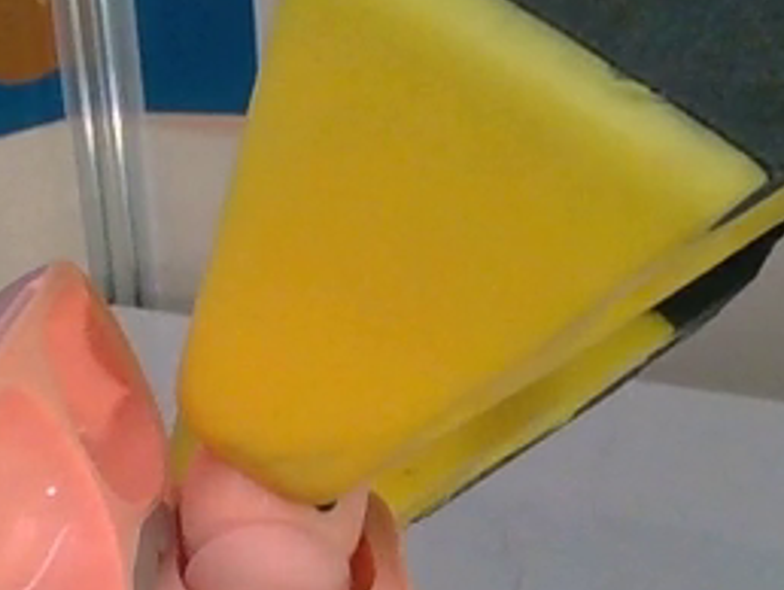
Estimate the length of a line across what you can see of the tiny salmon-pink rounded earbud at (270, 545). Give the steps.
Physical span ~ 1.3 cm
Opposite edges: (177, 522), (351, 565)
Span in the image = sqrt((351 - 177)**2 + (565 - 522)**2) = 179 px
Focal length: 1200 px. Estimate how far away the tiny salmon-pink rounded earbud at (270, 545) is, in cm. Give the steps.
Distance = focal length * physical span / span in the image = 1200 * 1.3 / 179 = 8.7 cm
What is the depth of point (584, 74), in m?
0.074
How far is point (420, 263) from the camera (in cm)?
8.0
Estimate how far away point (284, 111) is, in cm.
8.0
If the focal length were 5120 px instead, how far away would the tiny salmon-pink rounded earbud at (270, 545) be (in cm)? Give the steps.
Distance = focal length * physical span / span in the image = 5120 * 1.3 / 179 = 37.2 cm
